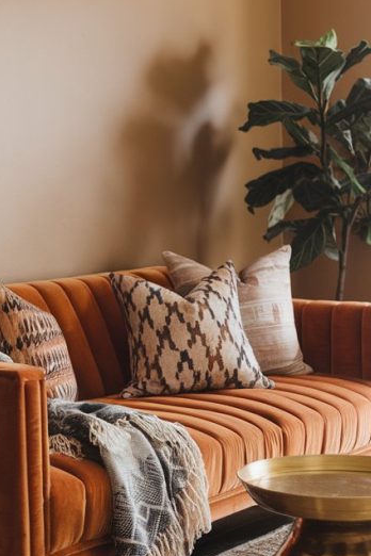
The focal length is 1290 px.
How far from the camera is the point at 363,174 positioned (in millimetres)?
5151

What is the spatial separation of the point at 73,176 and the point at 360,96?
1.21m

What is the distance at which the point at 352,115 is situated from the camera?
16.6 feet

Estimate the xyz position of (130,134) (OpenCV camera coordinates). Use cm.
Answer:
(-21, -55, 493)

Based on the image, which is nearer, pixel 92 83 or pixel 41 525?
pixel 41 525

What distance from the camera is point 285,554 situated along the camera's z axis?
9.46 ft

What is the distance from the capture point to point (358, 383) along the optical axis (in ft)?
14.2

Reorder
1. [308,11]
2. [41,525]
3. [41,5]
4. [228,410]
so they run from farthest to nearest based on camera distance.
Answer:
[308,11]
[41,5]
[228,410]
[41,525]

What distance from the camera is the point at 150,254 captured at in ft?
16.7

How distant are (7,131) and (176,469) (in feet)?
5.14

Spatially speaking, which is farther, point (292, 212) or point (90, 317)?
point (292, 212)

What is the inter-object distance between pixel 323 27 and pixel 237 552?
9.34ft

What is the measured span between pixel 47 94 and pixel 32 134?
17 cm

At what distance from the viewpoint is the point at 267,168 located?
5.81 metres

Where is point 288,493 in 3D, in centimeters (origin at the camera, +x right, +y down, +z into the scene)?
(22, 47, 280)

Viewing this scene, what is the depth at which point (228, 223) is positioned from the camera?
557cm

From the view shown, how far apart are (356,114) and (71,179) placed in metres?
1.19

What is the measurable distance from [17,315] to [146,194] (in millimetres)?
1567

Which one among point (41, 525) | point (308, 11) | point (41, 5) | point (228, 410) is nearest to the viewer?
point (41, 525)

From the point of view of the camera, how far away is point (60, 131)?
4544 millimetres

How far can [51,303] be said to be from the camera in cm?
404

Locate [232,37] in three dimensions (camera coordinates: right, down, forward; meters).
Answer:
(0.20, -1.04, 5.57)

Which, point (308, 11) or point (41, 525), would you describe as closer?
point (41, 525)
